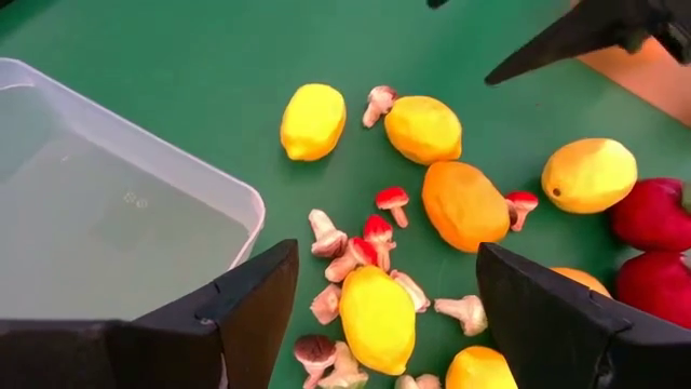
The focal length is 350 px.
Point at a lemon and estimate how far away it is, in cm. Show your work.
Position in the image: (377, 318)
Edges: (340, 320), (415, 320)
Span in pixels = 415 − 340 = 75 px
Real span ≈ 4.7 cm
Depth = focal length × real span ÷ span in pixels = 350 × 4.7 ÷ 75 = 21.9 cm
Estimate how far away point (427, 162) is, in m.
0.293
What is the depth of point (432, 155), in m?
0.285
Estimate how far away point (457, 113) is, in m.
0.343
